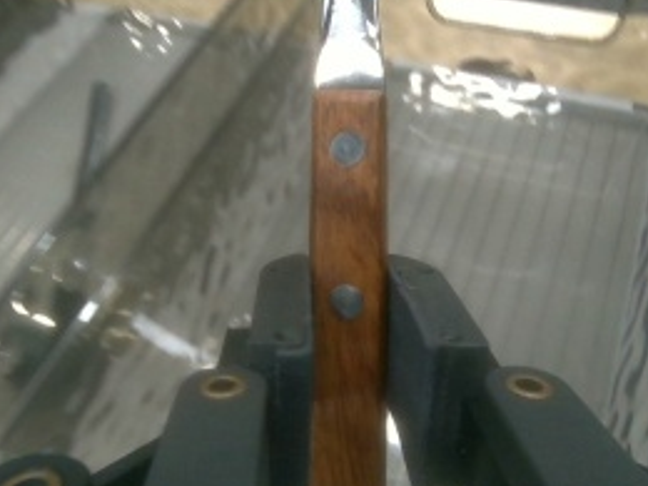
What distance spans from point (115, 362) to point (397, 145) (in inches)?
6.48

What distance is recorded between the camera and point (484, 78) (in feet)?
0.949

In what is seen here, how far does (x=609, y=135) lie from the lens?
262mm

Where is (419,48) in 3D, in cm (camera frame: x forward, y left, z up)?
(29.2, -5.0, 10.2)

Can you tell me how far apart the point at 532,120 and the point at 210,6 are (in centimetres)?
19.6

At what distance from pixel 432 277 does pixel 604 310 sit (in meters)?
0.155

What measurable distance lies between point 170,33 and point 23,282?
23.0 centimetres

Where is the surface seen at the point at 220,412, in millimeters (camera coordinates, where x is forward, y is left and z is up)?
(62, 12, -20)

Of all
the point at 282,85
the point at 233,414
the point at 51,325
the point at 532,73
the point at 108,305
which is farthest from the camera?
the point at 532,73

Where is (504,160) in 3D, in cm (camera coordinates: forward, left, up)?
(26.1, -8.5, 3.9)

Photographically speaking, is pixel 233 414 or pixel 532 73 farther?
pixel 532 73

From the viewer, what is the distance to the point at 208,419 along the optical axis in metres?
0.060

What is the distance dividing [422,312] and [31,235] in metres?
0.241

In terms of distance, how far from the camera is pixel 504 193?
0.824ft

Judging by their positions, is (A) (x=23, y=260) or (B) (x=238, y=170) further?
(A) (x=23, y=260)

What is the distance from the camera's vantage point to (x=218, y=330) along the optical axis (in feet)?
0.723

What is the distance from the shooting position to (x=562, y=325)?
8.39 inches

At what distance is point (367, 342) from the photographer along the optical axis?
8.9 cm

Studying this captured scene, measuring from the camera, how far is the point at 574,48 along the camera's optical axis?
0.259 meters

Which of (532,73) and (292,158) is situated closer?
(292,158)

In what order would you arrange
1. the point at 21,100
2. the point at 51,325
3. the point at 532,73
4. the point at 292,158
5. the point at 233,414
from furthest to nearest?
the point at 21,100 > the point at 532,73 > the point at 292,158 > the point at 51,325 > the point at 233,414

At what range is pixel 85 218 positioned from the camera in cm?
17.5

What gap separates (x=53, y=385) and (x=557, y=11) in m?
0.258
